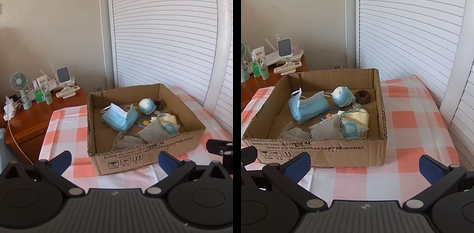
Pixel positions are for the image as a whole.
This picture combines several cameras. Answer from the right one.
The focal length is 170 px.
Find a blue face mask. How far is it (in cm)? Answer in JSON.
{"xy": [308, 106], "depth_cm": 33.7}
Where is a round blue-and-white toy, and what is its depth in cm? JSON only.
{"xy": [342, 95], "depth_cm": 36.0}
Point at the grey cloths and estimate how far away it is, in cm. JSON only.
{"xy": [324, 129], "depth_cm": 30.0}
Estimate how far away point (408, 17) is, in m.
0.48
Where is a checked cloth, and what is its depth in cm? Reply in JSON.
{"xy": [416, 118], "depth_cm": 38.2}
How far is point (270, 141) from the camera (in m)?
0.23
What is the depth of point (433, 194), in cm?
6.7
